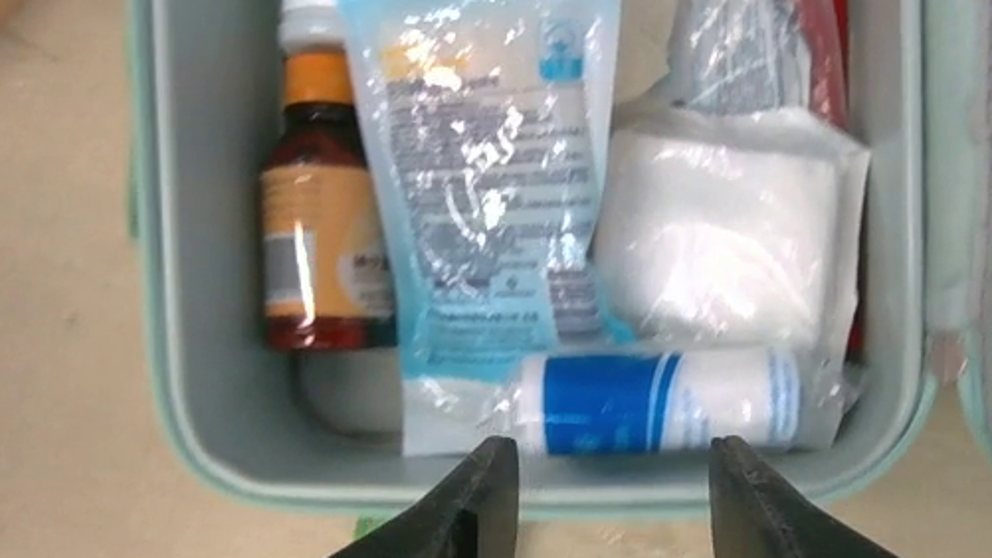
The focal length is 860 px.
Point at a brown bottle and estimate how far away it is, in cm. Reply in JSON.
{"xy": [323, 236], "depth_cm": 27.7}
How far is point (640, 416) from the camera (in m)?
0.243
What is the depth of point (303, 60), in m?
0.281
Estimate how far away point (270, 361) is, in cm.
30.5
